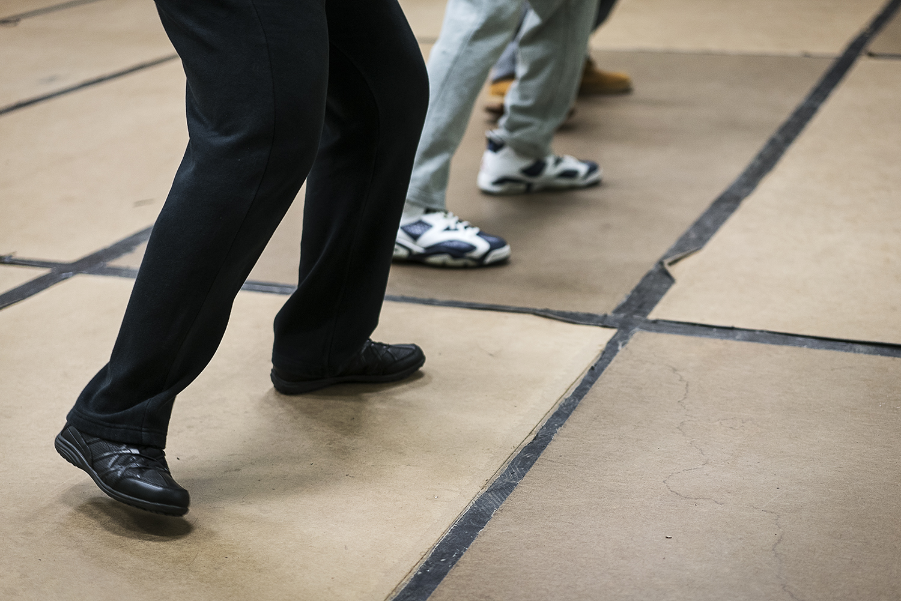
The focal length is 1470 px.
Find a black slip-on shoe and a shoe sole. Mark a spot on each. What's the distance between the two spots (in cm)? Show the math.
Black slip-on shoe: pixel (360, 368), depth ≈ 252.0 cm
Shoe sole: pixel (340, 380), depth ≈ 253.1 cm
Offset across the image ≈ 4.2 cm
Depth offset = 253.1 - 252.0 = 1.1 cm
Distance = √(offset across the image² + depth offset²) = √(4.2² + 1.1²) = 4.3 cm
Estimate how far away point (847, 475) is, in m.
2.23
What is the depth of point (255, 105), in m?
2.05
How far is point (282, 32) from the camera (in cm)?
204.5
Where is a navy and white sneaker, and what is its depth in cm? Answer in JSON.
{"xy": [531, 171], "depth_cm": 346.7}
